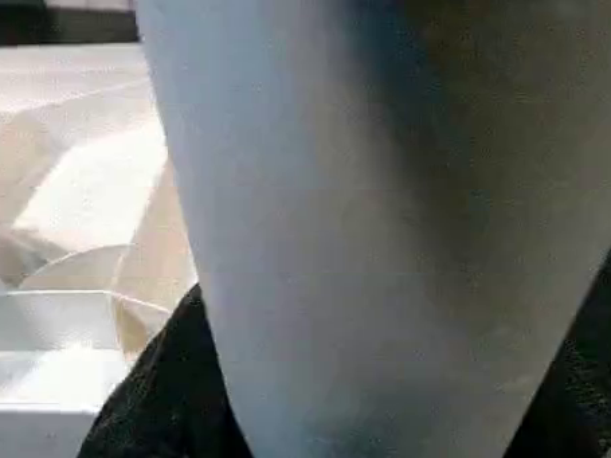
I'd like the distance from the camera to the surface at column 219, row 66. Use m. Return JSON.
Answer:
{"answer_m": 0.042}
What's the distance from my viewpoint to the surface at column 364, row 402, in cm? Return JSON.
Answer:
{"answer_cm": 5.9}
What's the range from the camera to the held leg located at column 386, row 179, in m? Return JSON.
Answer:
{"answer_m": 0.043}
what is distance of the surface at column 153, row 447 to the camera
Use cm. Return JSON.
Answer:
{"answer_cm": 6.2}
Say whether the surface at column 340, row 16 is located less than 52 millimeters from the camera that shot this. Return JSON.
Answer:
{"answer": true}
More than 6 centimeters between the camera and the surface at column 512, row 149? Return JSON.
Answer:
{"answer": false}
